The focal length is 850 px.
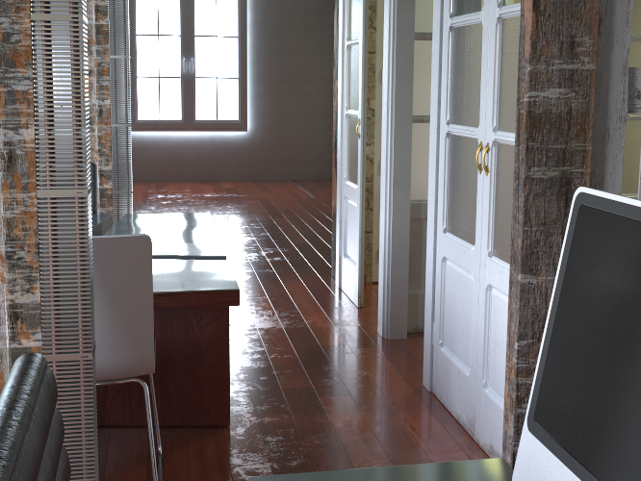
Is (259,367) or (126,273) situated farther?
(259,367)

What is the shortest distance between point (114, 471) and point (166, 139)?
8886 mm

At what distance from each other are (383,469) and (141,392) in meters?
2.15

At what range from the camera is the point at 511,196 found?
2.90 metres

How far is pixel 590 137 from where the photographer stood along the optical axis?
6.95 ft

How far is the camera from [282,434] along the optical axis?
3332mm

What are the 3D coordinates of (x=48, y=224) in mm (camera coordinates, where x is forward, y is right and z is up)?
(1980, -630, 37)

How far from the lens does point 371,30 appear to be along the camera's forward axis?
5.52 metres

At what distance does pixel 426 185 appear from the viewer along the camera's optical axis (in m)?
4.56

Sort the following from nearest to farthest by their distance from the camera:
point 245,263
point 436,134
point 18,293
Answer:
point 18,293, point 436,134, point 245,263

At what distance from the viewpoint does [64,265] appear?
2023 mm

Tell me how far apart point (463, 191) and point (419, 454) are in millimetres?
1018

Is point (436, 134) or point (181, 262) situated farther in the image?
point (436, 134)

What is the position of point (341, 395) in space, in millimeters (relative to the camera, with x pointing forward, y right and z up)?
(3742, 90, -674)

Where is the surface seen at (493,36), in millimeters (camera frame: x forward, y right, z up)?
(2973, 610, 722)

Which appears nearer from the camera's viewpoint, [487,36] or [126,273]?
[126,273]

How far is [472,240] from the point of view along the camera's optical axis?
129 inches

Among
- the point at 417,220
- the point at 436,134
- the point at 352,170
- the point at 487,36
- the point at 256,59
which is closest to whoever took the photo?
the point at 487,36

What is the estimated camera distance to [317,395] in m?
3.74

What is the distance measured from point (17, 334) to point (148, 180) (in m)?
9.72

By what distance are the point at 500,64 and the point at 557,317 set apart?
201 cm

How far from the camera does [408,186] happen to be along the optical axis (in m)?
4.42

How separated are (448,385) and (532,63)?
5.97 feet
